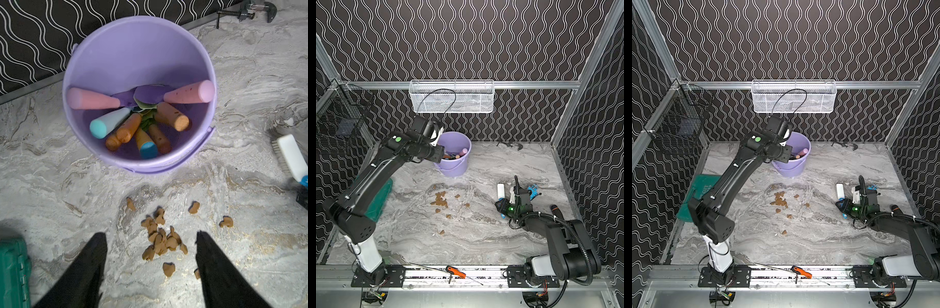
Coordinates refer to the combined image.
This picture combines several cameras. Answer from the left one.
- Own-frame vertical gripper shift toward the hand trowel at column 190, row 93: up
- tool-frame move to the bucket at column 137, row 53 (inches; use signs: + is right and up and forward): [-1.1, 3.4, 10.7]
- fingertips → the soil at column 161, row 240 (inches): 11.0
- lateral correction for the hand trowel at column 190, row 93: right
- the hand trowel at column 190, row 93 approach depth from the jaw tips (inches): 6.6
